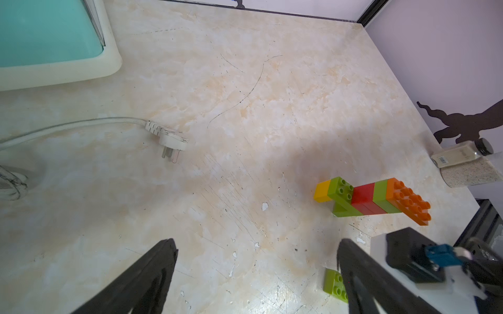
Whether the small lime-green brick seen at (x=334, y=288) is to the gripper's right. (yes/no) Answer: yes
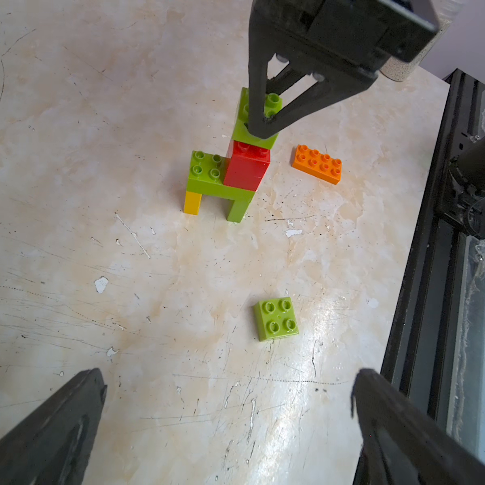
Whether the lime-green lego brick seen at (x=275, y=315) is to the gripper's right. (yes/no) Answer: yes
